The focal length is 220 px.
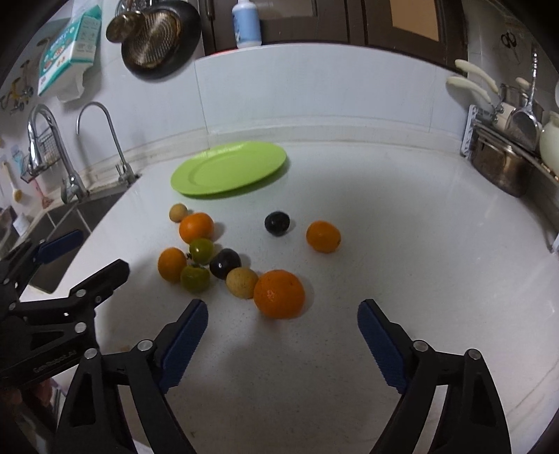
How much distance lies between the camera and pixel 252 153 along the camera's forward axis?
0.42 m

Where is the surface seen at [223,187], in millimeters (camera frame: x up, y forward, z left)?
(80, 310, 89)

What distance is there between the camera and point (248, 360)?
14.7 centimetres

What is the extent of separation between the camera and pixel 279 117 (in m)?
0.45

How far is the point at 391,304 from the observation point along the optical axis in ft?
0.56

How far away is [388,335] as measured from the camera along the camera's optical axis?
74 millimetres

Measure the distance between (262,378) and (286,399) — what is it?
2.4 centimetres

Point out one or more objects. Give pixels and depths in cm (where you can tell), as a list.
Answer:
- rack (467, 131)
- tan fruit (242, 282): 17.5 cm
- counter (402, 217): 25.5 cm
- big orange (278, 294): 15.4 cm
- small orange (323, 236): 20.6 cm

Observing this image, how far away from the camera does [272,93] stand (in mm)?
406

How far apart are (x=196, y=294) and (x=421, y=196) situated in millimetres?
342

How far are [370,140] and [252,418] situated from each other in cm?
56.0

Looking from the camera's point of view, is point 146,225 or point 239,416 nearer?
point 239,416

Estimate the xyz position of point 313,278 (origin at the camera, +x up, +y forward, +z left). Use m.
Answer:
(-0.036, 0.200, -0.029)

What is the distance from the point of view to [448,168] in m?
0.37

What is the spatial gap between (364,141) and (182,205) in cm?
43.3

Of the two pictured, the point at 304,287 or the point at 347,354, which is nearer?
the point at 347,354

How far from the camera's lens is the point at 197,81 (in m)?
0.37

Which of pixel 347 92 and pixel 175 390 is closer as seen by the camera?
pixel 175 390
